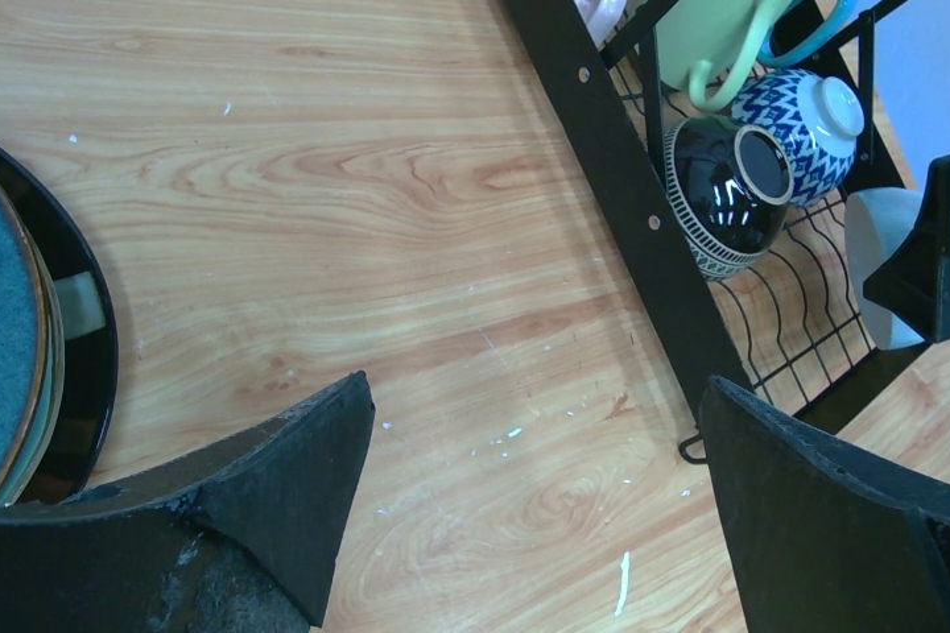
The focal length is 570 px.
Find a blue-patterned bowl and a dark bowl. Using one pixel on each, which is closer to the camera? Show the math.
Blue-patterned bowl: at (801, 104), depth: about 42.2 cm
Dark bowl: at (727, 168), depth: about 33.4 cm
Compare the depths: 33.4 < 42.2
Closer: dark bowl
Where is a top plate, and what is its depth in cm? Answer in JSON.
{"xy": [8, 329], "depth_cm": 17.4}
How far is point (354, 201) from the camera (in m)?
0.299
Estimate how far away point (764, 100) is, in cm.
43.4
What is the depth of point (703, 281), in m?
0.309
